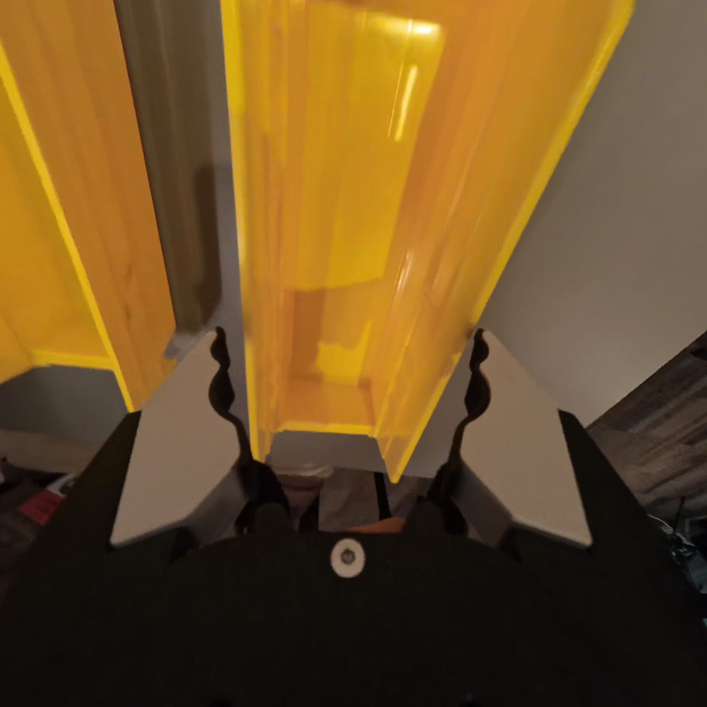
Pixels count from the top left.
(1) What's the camera's distance to the spot at pixel <87, 105>? I need it in millimetres.
Solution: 135 mm
(2) What's the camera's distance to the spot at pixel <693, 274>? I need it in millimetres.
Solution: 273 mm
(3) What's the camera's distance to the spot at pixel <516, 170>? I need it in millimetres.
Solution: 107 mm
